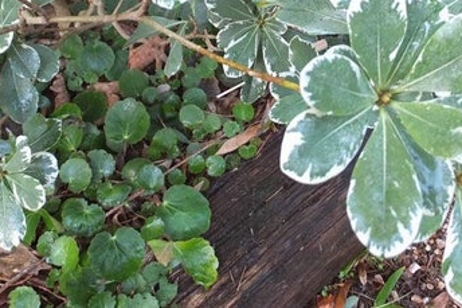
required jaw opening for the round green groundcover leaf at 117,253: 0.035 metres
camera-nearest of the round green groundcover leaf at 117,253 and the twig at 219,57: The twig
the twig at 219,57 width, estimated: 0.003 metres
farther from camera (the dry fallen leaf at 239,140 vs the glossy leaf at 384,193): The dry fallen leaf
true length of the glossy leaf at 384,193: 0.072 metres
